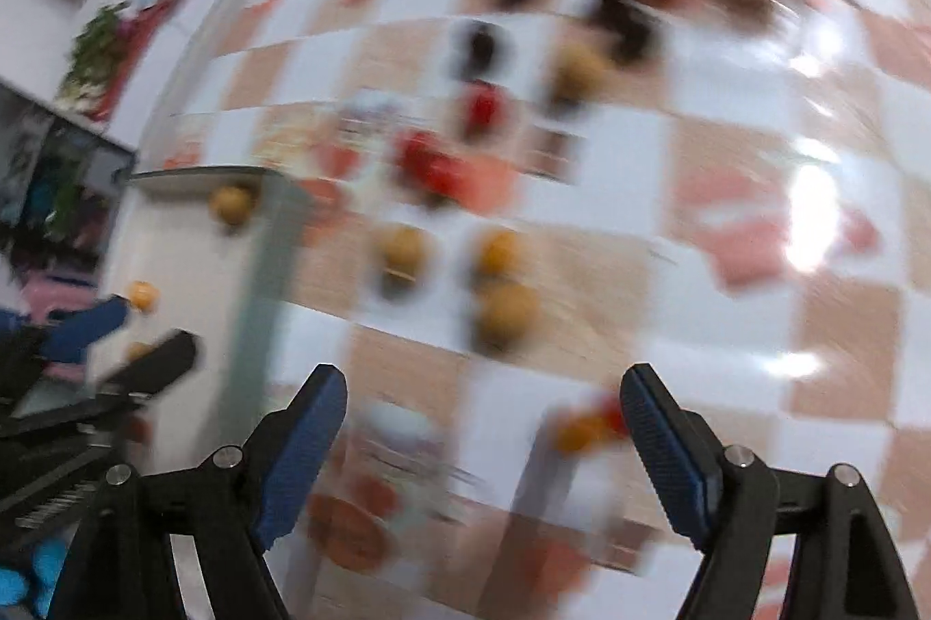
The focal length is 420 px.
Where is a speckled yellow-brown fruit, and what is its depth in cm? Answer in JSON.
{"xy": [509, 304], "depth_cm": 15.8}
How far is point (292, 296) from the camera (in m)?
0.214
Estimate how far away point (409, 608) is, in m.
0.155
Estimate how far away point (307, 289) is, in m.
0.212
